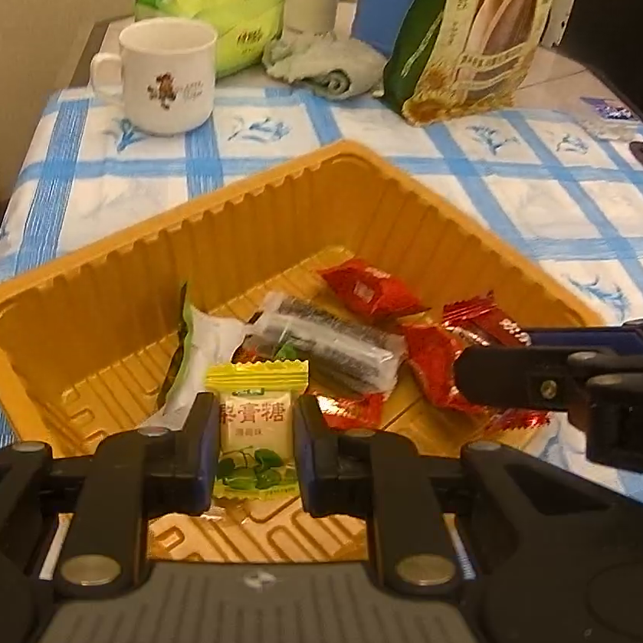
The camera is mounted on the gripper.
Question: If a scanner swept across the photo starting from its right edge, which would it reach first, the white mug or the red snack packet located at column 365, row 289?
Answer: the red snack packet

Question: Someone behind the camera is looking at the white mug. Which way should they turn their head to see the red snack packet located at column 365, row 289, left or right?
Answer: right

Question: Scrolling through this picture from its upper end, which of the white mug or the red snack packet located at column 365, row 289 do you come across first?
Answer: the white mug

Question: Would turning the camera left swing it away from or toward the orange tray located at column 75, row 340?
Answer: toward

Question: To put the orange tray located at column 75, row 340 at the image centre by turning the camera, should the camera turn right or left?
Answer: left

